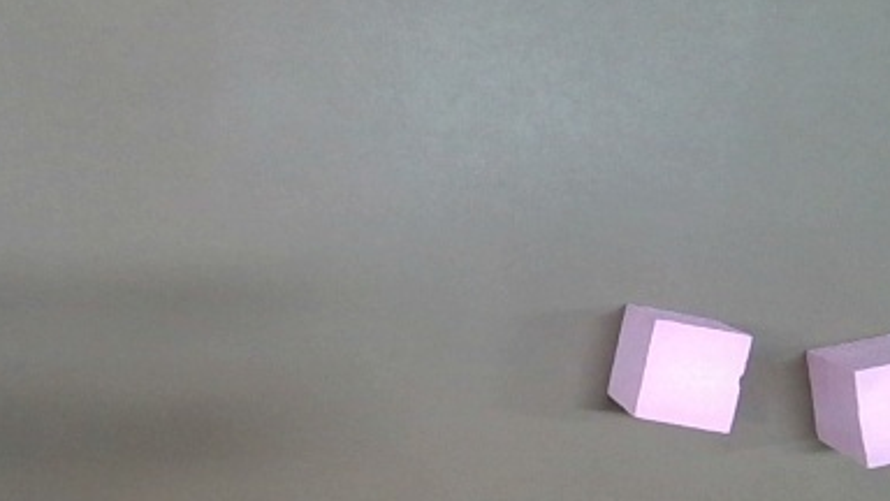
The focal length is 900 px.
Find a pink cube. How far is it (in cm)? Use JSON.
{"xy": [680, 365], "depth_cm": 53.5}
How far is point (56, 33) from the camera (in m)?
0.562
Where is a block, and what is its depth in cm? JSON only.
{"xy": [886, 395], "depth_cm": 53.4}
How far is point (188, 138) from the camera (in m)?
0.572
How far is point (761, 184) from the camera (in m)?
0.571
